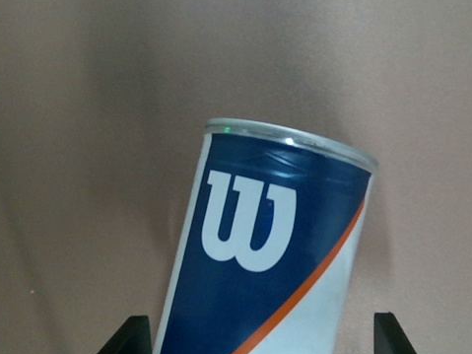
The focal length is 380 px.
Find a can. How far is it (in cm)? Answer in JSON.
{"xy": [271, 233], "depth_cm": 13.3}
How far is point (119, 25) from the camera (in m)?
0.213
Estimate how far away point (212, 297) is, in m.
0.134
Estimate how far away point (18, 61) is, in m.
0.214
